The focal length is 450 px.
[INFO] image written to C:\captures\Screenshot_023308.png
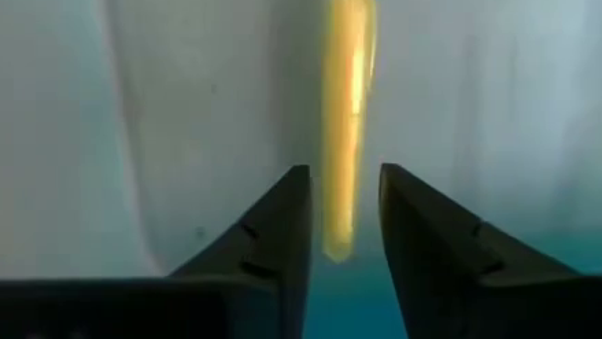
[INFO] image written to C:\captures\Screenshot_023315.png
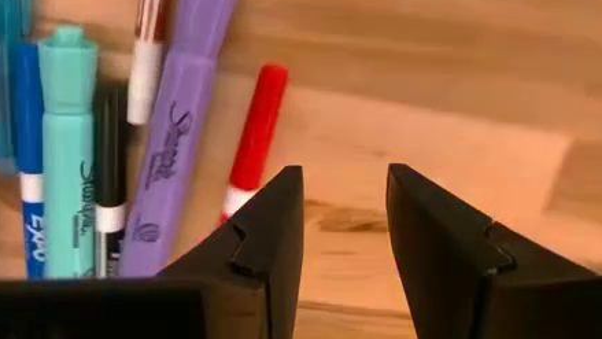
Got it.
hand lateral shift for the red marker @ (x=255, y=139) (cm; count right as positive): -2.9
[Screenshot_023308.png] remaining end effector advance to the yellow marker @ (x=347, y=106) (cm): 2.7
